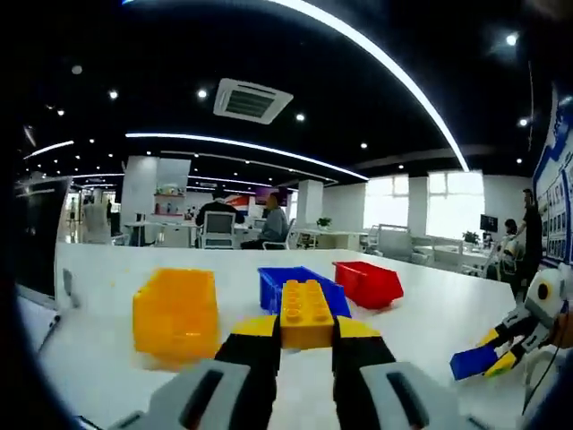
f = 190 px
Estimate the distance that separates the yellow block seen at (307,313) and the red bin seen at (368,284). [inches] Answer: approximately 12 inches
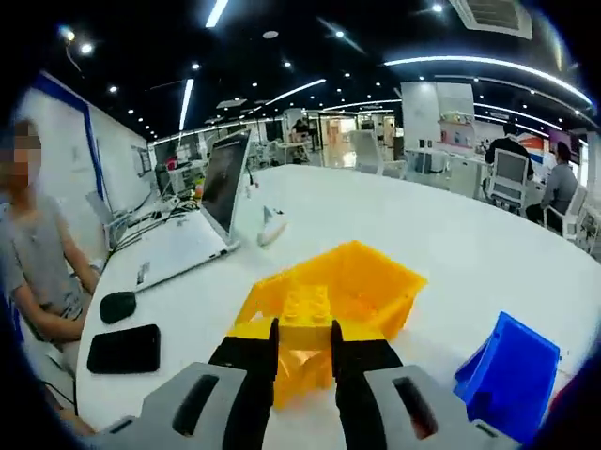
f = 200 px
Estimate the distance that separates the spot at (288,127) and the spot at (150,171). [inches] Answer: approximately 174 inches
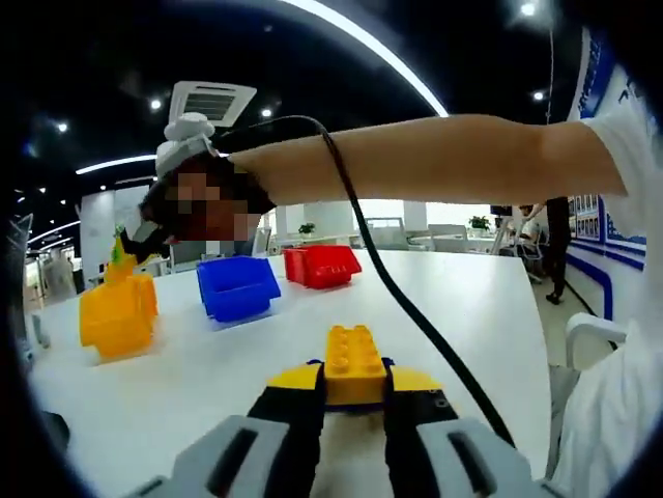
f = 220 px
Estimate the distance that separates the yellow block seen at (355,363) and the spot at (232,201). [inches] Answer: approximately 7 inches
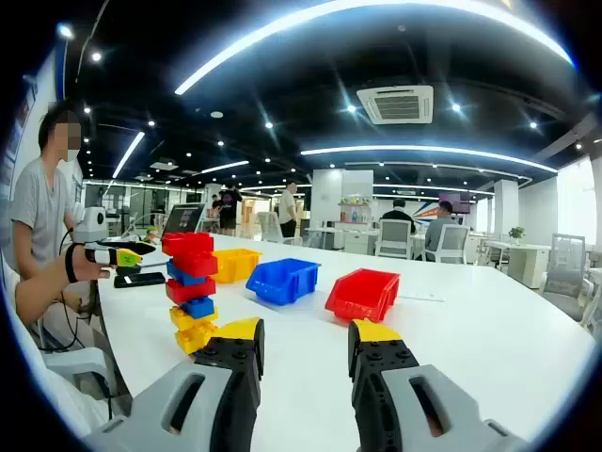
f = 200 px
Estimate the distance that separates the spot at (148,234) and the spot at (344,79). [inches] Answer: approximately 104 inches
